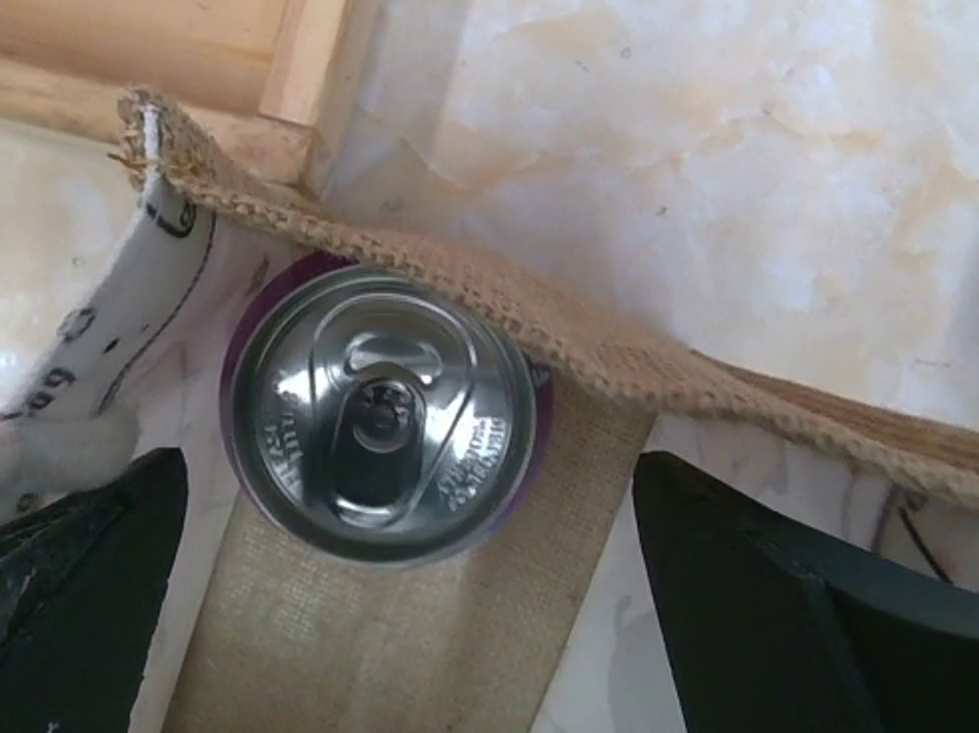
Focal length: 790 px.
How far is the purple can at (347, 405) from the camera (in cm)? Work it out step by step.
Real size ≈ 5.9 cm
Opposite edges: (233, 342), (518, 499)
Apparent size = √((518 − 233)² + (499 − 342)²) = 325 px
Distance = focal length × real size ÷ apparent size = 790 × 5.9 ÷ 325 = 14.3 cm
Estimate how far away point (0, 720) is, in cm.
8.3
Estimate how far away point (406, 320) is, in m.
0.136
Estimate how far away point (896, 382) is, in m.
0.259
